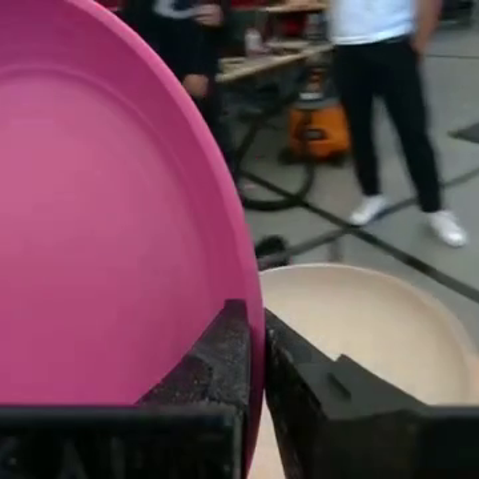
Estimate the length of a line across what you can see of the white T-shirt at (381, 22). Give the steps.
True span ~ 33.9 cm
Opposite edges: (327, 22), (414, 22)
Apparent span = 414 - 327 = 87 px
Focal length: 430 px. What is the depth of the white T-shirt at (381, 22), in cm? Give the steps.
Depth = focal length * true span / apparent span = 430 * 33.9 / 87 = 167.6 cm
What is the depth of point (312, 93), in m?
2.908
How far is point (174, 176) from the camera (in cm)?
12.6
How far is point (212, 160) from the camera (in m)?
0.098
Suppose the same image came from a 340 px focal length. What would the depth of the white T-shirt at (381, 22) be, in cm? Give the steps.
Depth = focal length * true span / apparent span = 340 * 33.9 / 87 = 132.5 cm
